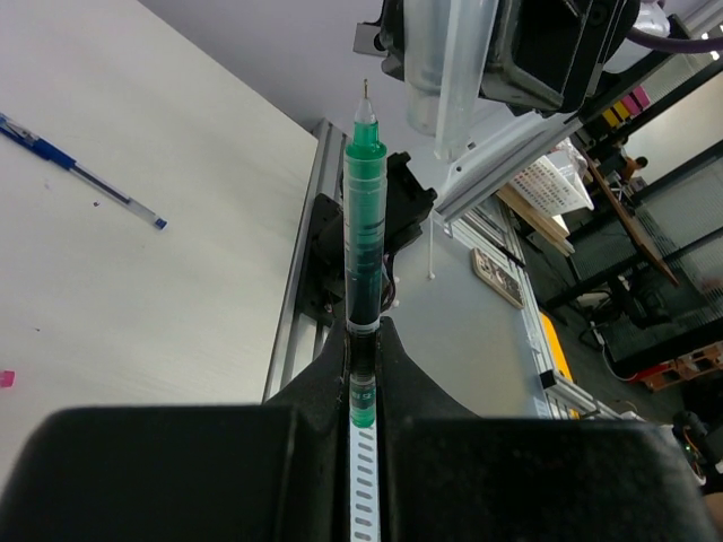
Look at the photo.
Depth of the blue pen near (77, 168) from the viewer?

36.7 cm.

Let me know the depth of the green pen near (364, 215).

10.2 cm.

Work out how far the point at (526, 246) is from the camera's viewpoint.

418.6 cm.

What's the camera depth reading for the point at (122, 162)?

40.8 cm.

